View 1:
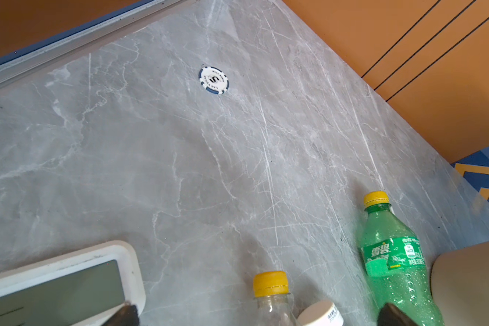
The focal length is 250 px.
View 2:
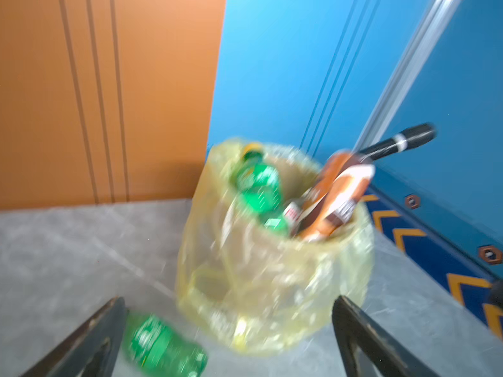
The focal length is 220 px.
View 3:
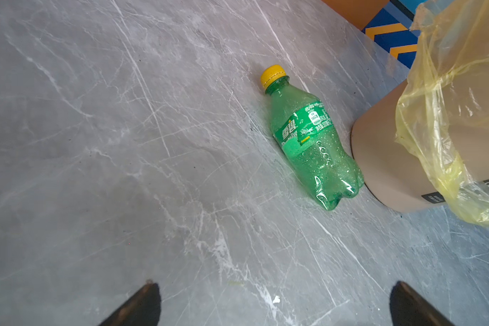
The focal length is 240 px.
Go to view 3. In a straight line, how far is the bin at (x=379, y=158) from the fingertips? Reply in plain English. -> 26.2 cm in a straight line.
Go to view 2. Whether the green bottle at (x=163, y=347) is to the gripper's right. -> No.
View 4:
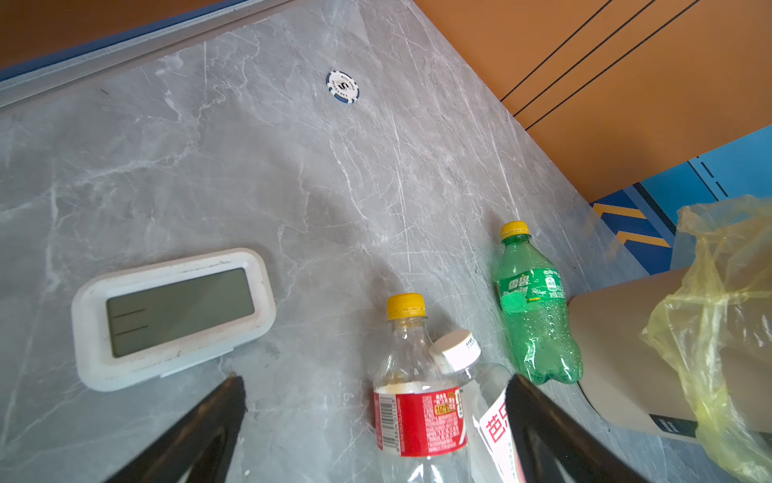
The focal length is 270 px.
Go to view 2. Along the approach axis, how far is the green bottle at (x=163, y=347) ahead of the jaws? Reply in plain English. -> Around 10.9 cm to go.
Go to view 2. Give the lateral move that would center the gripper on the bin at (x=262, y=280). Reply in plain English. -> Looks like 3.4 cm right.
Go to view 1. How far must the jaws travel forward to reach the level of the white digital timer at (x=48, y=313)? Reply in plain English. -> Approx. 3.8 cm.
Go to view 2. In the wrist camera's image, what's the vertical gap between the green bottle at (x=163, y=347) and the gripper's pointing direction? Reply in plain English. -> That's 22.3 cm down, gripper frame.
